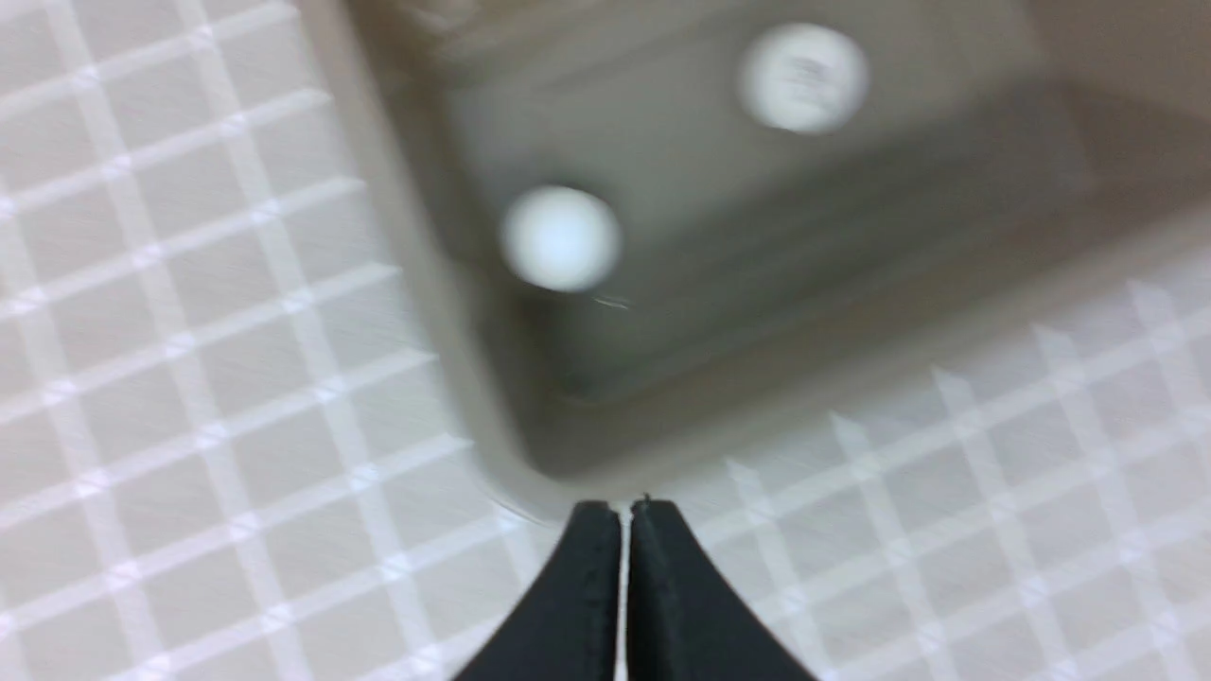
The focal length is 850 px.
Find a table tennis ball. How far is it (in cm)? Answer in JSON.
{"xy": [561, 237], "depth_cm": 31.6}
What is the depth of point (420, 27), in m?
0.354
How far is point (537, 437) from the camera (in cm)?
29.1
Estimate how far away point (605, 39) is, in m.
0.359
